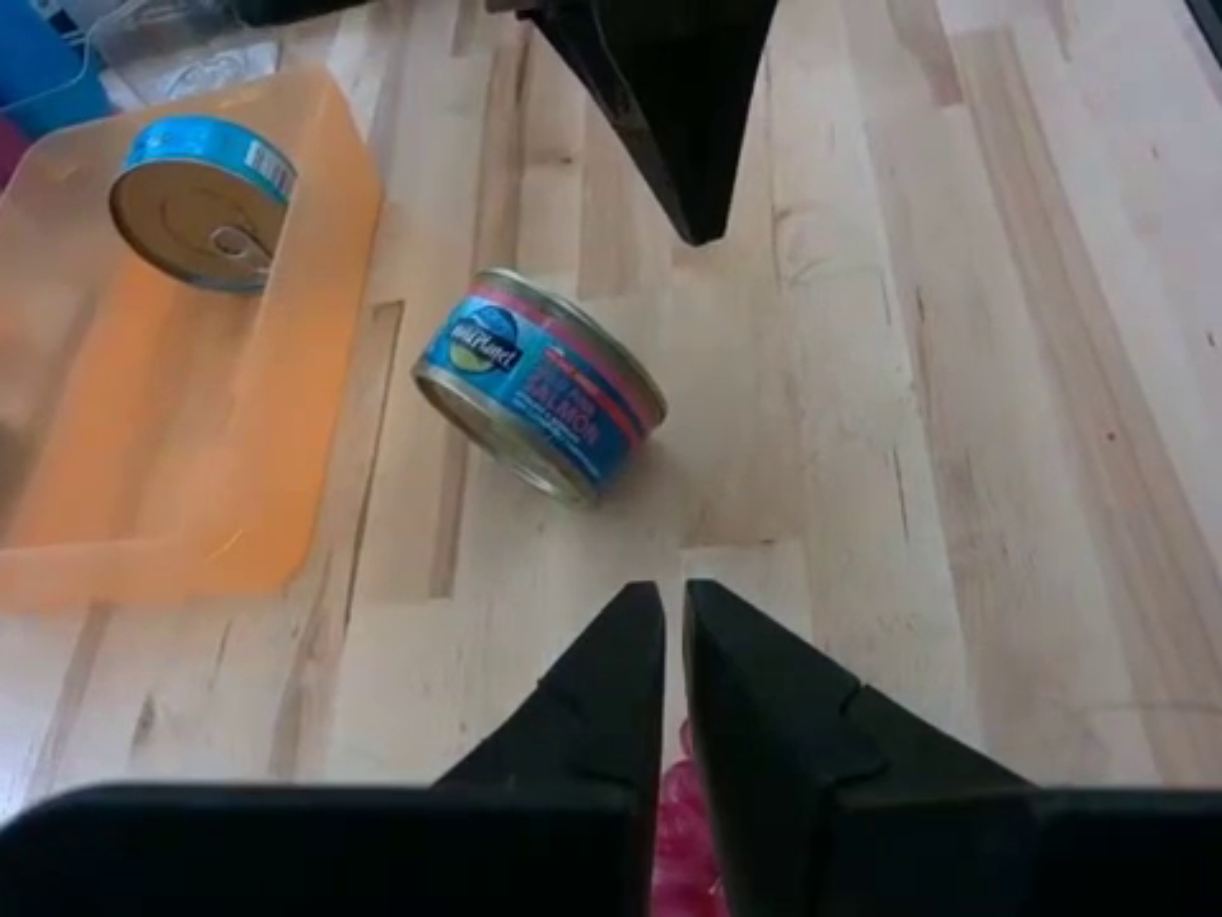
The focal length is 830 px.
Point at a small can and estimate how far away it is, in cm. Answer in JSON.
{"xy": [530, 378], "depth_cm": 25.7}
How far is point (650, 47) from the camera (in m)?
0.187
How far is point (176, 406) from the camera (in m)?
0.404
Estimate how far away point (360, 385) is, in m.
0.380
